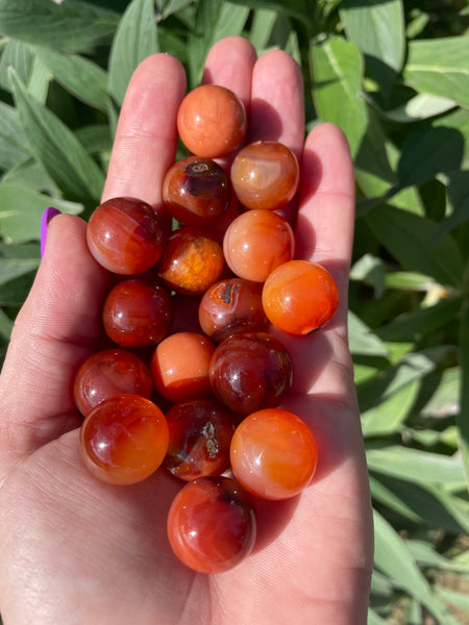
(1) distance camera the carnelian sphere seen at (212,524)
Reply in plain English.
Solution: The camera sees the carnelian sphere seen at (212,524) at a depth of 8.2 inches.
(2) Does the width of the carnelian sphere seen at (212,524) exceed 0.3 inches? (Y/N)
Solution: Y
